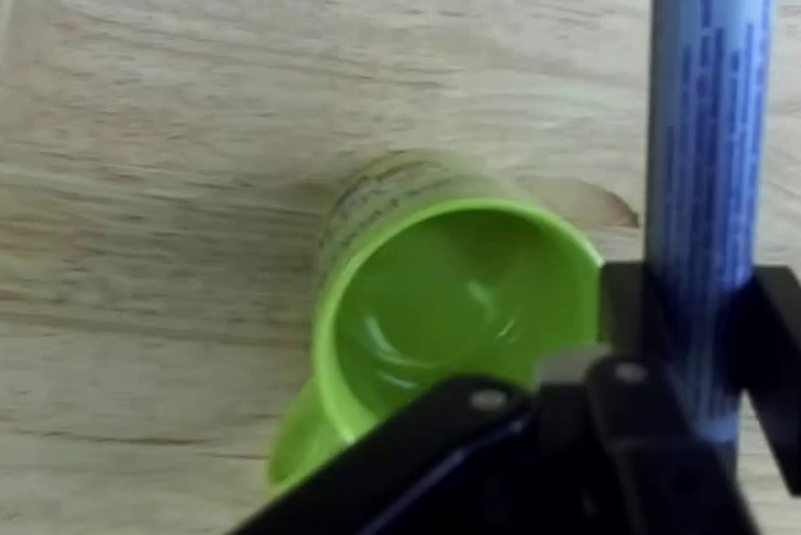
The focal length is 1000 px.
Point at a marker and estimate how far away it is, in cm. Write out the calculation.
Position in the image: (710, 104)
Edges: (647, 164), (759, 170)
Size in pixels = √((759 - 647)² + (170 - 164)²) = 112 px
Actual size ≈ 1.8 cm
Depth = focal length · actual size / size in pixels = 1000 · 1.8 / 112 = 16.1 cm
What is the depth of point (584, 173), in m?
0.371
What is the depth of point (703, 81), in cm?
15.4
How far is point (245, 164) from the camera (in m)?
0.342
